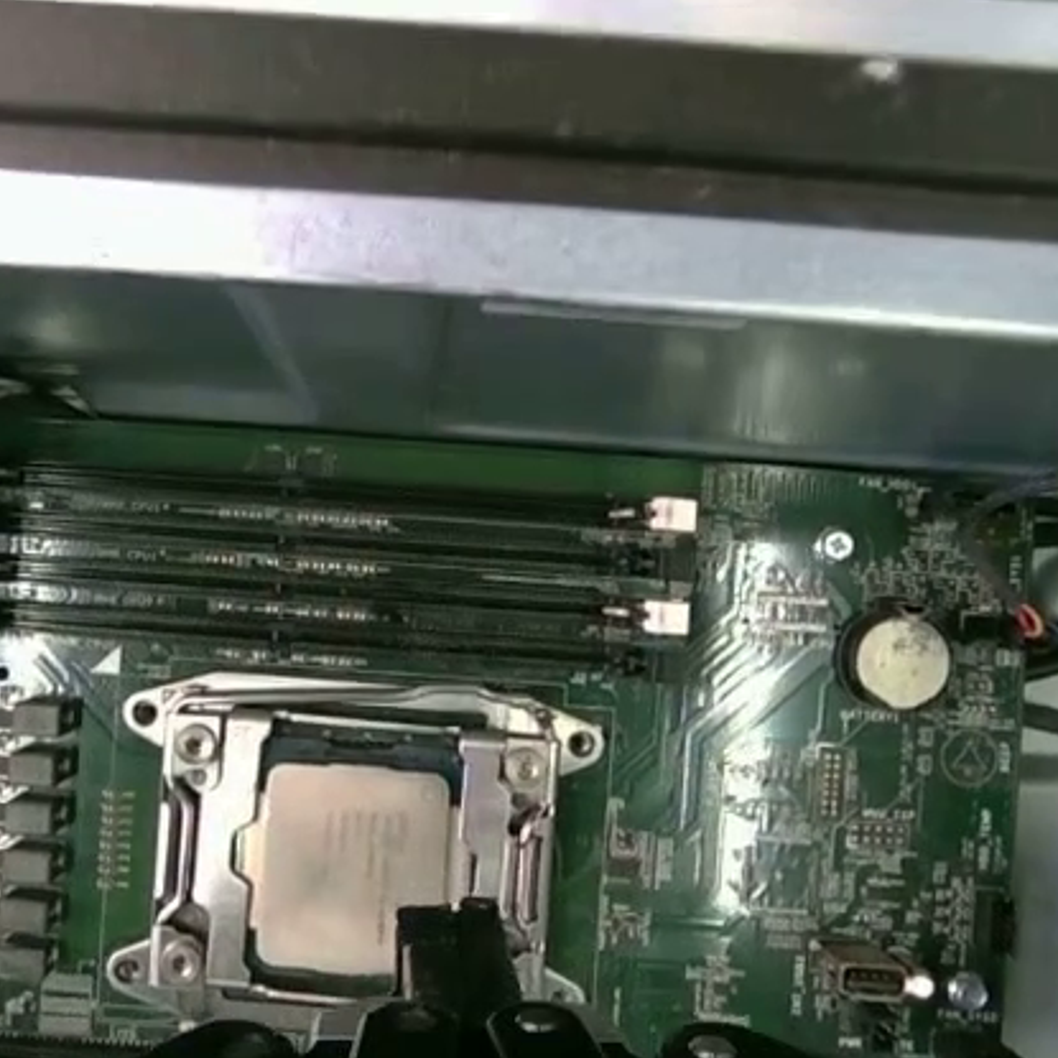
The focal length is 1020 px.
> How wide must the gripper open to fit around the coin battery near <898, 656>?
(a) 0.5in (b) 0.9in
(b) 0.9in
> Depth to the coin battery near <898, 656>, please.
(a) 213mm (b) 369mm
(a) 213mm
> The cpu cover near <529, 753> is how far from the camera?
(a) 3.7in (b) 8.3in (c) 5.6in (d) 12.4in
(b) 8.3in
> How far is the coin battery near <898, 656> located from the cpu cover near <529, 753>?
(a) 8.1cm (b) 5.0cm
(a) 8.1cm
